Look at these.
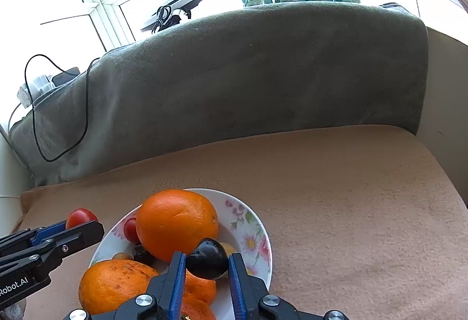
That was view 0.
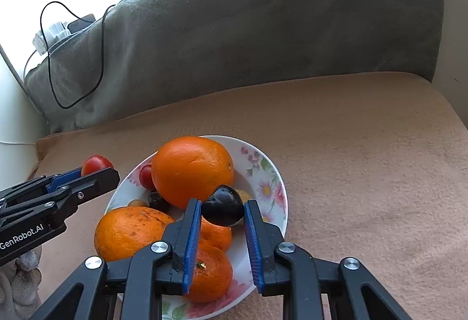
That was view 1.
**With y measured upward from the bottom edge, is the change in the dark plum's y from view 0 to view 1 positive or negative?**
positive

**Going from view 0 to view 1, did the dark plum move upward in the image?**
yes

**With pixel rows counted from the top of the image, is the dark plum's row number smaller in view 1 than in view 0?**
yes

